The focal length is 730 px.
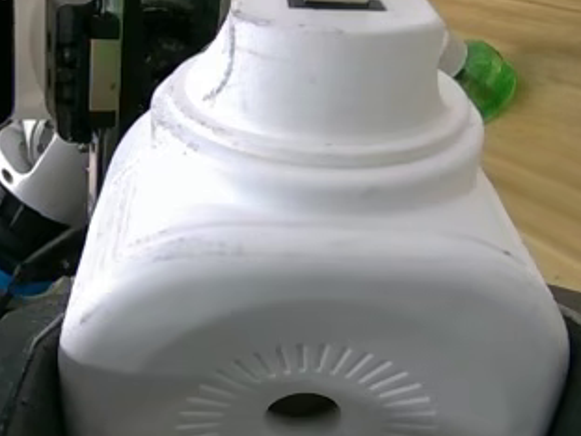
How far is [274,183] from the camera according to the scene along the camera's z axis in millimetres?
73

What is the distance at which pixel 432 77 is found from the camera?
7.8cm

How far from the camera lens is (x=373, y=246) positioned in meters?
0.071

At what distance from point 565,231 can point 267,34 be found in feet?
1.124

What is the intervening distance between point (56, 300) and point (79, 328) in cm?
1.6

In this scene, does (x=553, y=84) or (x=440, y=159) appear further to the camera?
(x=553, y=84)

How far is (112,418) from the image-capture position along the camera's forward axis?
0.258 feet

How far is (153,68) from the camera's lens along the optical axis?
0.191 meters

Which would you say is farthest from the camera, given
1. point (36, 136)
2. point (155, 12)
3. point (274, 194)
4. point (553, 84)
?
point (553, 84)

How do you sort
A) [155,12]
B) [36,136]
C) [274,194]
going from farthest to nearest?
[36,136], [155,12], [274,194]

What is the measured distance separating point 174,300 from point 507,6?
45.9 cm

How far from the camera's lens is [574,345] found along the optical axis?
0.277ft

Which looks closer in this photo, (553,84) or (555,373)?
(555,373)

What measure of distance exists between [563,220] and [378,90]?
13.36 inches

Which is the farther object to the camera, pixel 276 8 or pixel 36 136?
pixel 36 136

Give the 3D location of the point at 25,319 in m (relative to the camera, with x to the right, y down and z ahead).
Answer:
(-0.031, 0.012, 0.083)

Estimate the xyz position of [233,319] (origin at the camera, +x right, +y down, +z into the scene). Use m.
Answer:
(-0.006, 0.010, 0.072)

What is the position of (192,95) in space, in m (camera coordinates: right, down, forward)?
(-0.011, -0.014, 0.081)

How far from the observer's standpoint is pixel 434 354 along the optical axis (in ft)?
0.250

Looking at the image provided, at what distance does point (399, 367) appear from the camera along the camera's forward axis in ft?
0.253

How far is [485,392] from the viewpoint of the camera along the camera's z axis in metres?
0.079

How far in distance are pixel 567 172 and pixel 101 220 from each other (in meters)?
0.353

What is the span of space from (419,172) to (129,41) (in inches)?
5.10
